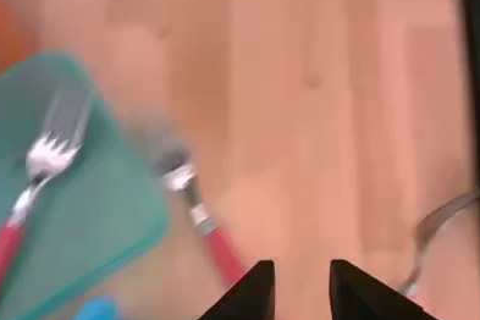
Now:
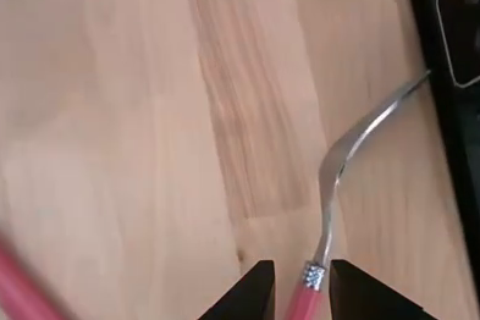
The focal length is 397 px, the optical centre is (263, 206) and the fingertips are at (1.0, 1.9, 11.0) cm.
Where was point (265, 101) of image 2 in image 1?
[388, 183]
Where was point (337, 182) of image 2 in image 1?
[430, 246]
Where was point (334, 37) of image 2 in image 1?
[432, 158]
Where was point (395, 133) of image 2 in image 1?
[461, 224]
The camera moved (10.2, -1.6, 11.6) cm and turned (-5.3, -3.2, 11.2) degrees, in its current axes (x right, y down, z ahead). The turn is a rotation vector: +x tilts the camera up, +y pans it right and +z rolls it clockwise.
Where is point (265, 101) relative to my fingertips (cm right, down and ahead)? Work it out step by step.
Match in image 1: (388, 183)
Lens distortion: small
Corrected for the turn = (388, 183) rotated by (5.3, 3.2, -11.2) degrees = (404, 118)
Parallax in x = 404 - 265 = 139 px
Pixels from centre = 404 - 263 = 141 px
Depth = (focal length * move right - pixels from centre * move ahead) / parallax = (397 * 10.2 - 141 * 11.6) / 139 = (4049.4 - 1635.6) / 139 = 2413.8 / 139 = 17.4 cm
Right of the camera = (x - centre x) * depth / focal length = (265 - 263) * 17.4 / 397 = 0.1 cm
Down from the camera = (y - centre y) * depth / focal length = (101 - 206) * 17.4 / 397 = -4.6 cm
Offset = (right, down, depth) - fingertips = (0.1, -4.6, 17.4) - (1.0, 1.9, 11.0) = (-0.9, -6.5, 6.4) cm
If I closed now, would that point be between the fingertips? no
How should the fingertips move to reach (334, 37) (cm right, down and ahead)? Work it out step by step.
Match in image 1: (432, 158)
Lens distortion: small
Corrected for the turn = (432, 158) rotated by (5.3, 3.2, -11.2) degrees = (445, 83)
Parallax in x = 445 - 334 = 111 px
Pixels from centre = 445 - 263 = 182 px
Depth = (focal length * move right - pixels from centre * move ahead) / parallax = (397 * 10.2 - 182 * 11.6) / 111 = (4049.4 - 2111.2) / 111 = 1938.2 / 111 = 17.5 cm
Right of the camera = (x - centre x) * depth / focal length = (334 - 263) * 17.5 / 397 = 3.1 cm
Down from the camera = (y - centre y) * depth / focal length = (37 - 206) * 17.5 / 397 = -7.4 cm
Offset = (right, down, depth) - fingertips = (3.1, -7.4, 17.5) - (1.0, 1.9, 11.0) = (2.1, -9.3, 6.5) cm
If I closed now, would that point be between the fingertips? no
